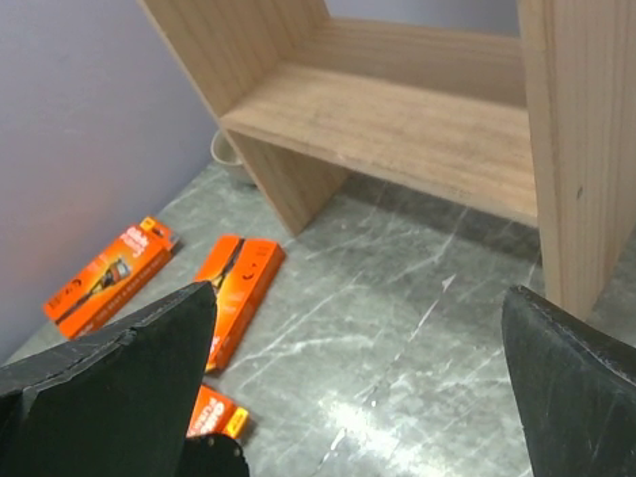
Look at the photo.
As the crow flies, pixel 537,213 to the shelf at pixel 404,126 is 16.2cm.
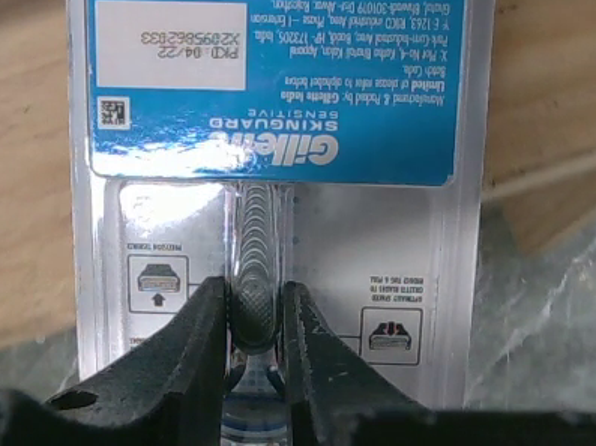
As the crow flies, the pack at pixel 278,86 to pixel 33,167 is 9.7cm.
